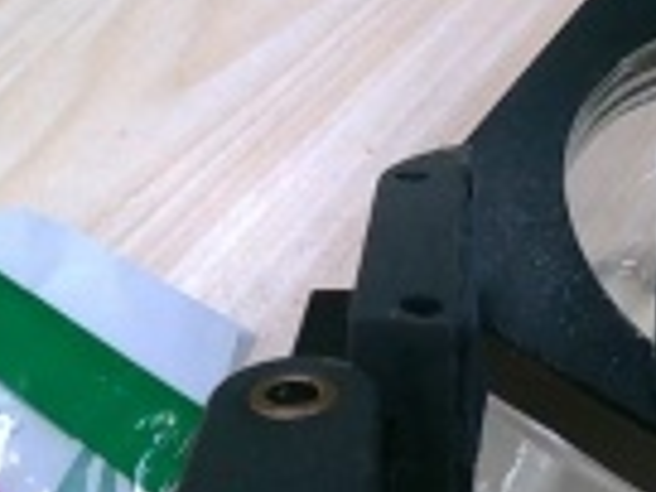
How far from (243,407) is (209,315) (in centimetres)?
6.4

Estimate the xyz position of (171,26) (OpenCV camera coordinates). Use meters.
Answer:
(-0.035, -0.050, 0.247)

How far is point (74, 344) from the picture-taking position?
0.459ft

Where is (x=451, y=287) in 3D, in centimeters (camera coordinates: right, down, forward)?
(1.0, 0.3, 7.9)

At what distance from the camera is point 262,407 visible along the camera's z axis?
0.241 feet

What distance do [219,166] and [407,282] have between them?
148mm

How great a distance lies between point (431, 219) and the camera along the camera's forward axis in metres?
0.088

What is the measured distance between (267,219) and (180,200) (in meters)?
0.018

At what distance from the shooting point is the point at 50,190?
22.4 cm

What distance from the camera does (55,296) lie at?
146 mm

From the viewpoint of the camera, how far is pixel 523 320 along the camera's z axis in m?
0.097

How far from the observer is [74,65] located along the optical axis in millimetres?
243

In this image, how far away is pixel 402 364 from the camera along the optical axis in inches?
3.00

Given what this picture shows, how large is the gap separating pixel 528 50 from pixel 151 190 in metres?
0.090

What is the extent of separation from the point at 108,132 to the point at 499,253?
0.146 m

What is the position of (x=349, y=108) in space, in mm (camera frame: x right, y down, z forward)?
(6, -30, 231)

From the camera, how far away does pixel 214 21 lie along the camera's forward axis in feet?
0.814
